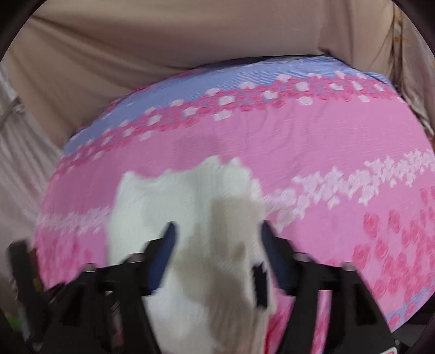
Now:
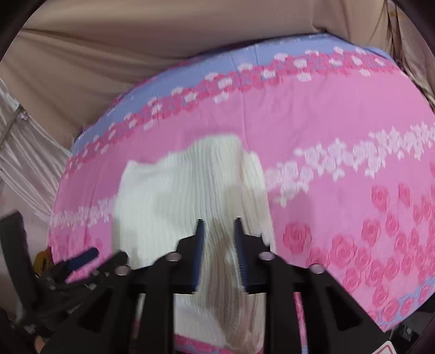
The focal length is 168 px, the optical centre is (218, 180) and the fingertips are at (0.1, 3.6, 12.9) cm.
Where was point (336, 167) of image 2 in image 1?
[332, 195]
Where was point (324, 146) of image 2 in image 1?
[321, 175]
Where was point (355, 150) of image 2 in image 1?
[351, 179]
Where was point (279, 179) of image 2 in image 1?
[277, 205]
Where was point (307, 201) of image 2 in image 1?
[303, 228]
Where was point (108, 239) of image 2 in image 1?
[99, 251]
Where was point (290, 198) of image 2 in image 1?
[287, 224]
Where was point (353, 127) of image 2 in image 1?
[350, 155]
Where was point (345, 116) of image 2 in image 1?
[343, 144]
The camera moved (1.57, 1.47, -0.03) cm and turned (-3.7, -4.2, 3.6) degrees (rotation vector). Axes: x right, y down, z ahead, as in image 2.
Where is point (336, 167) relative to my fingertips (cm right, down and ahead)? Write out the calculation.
Match in image 1: (332, 195)
Lens distortion: noticeable, but triangulation still works here
With the camera's turn undone = (332, 195) rotated by (3.7, 4.2, -3.6) degrees = (351, 177)
Parallax in x = 351 − 336 = 15 px
Pixels from centre = 351 − 218 = 133 px
Depth = (focal length × move right − pixels from centre × move ahead) ÷ parallax = (168 × 1.57 − 133 × (-0.03)) ÷ 15 = (263.76 − (-3.99)) ÷ 15 = 267.75 ÷ 15 = 17.9 cm
Right of the camera ≈ 15.5 cm
Down from the camera ≈ -1.7 cm
Offset = (right, down, depth) − fingertips = (15.5, -1.7, 17.9) − (0.1, 3.6, 12.9) = (15.4, -5.3, 5.0) cm
Between the fingers? no
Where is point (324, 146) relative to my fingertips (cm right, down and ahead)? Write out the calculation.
Match in image 1: (321, 175)
Lens distortion: noticeable, but triangulation still works here
With the camera's turn undone = (321, 175) rotated by (3.7, 4.2, -3.6) degrees = (338, 156)
Parallax in x = 338 − 324 = 14 px
Pixels from centre = 338 − 218 = 120 px
Depth = (focal length × move right − pixels from centre × move ahead) ÷ parallax = (168 × 1.57 − 120 × (-0.03)) ÷ 14 = (263.76 − (-3.6)) ÷ 14 = 267.36 ÷ 14 = 19.1 cm
Right of the camera ≈ 14.3 cm
Down from the camera ≈ -4.6 cm
Offset = (right, down, depth) − fingertips = (14.3, -4.6, 19.1) − (0.1, 3.6, 12.9) = (14.2, -8.2, 6.2) cm
Between the fingers? no
